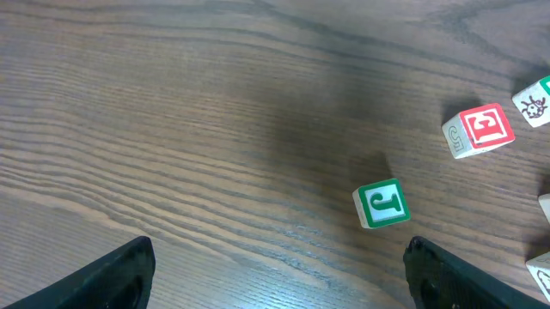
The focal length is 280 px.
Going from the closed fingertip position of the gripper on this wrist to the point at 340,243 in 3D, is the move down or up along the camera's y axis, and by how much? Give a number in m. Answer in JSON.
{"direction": "down", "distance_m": 0.037}

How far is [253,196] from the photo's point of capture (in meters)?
0.24

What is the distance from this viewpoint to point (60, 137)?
279mm

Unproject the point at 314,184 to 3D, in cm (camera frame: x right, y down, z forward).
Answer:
(3.2, 2.5, 23.5)

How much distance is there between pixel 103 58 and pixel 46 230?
180 mm

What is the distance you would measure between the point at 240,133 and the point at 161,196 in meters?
0.09

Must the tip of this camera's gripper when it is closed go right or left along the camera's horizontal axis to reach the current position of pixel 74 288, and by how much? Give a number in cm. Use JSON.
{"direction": "left", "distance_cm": 4.6}

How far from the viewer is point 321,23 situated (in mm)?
270

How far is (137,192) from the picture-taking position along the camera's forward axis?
0.25 meters

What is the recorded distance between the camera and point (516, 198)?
0.21 metres

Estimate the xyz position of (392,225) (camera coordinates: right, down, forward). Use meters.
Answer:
(0.091, 0.056, 0.220)

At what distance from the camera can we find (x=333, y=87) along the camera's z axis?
25.3 cm

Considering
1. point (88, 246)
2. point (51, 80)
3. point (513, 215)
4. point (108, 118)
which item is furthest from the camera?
point (51, 80)

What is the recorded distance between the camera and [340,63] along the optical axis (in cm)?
25.8

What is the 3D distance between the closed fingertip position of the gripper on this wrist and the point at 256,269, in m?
0.14

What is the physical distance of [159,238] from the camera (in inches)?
9.53

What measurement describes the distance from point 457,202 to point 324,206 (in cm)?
10.4

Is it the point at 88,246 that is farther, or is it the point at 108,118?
the point at 108,118

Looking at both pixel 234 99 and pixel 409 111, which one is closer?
pixel 409 111

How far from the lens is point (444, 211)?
0.713 feet

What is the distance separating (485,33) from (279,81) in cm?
18.8

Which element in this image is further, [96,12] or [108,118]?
[96,12]

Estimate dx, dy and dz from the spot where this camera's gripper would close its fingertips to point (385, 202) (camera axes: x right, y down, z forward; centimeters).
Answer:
(7.8, 0.0, 10.1)

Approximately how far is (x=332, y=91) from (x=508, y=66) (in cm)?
15.1

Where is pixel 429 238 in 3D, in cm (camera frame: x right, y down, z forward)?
(11.8, 6.5, 21.4)

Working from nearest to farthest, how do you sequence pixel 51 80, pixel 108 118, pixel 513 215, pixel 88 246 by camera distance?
1. pixel 513 215
2. pixel 88 246
3. pixel 108 118
4. pixel 51 80
